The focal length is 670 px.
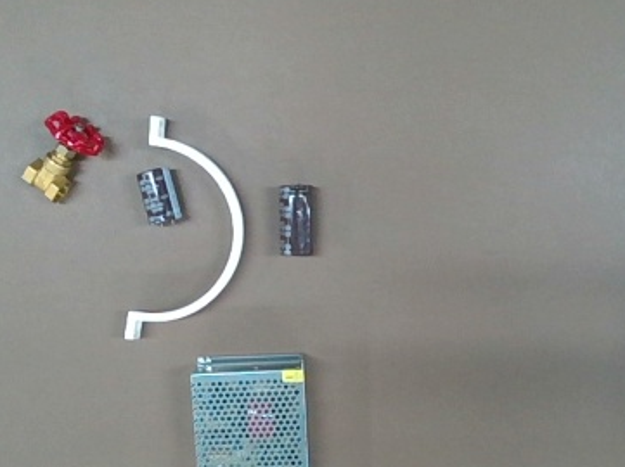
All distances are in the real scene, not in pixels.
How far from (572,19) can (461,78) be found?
0.11 meters

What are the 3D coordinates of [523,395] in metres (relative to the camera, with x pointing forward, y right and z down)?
(0.615, 0.195, 0.150)

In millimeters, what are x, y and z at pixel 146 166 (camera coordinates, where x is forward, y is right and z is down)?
(605, -149, -59)

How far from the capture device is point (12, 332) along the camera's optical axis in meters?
0.61

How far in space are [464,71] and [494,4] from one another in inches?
2.51

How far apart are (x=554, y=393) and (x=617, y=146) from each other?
0.761ft

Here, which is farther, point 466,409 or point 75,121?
point 466,409

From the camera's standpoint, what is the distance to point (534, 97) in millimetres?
604

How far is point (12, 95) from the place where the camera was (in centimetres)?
60.1

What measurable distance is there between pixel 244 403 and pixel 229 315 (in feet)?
0.27

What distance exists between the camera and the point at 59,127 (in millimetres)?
559

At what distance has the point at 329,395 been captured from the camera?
0.61 meters

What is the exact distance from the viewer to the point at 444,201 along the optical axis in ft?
1.99

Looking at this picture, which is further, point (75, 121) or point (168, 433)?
point (168, 433)

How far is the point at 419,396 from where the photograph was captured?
2.016 ft

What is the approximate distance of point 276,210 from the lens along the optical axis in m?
0.61

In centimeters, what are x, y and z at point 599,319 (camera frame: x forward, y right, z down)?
(61.2, 26.3, 7.9)

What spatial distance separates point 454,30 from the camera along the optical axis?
0.60 metres

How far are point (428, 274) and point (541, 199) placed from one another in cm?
12.1

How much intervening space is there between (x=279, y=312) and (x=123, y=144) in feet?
0.68
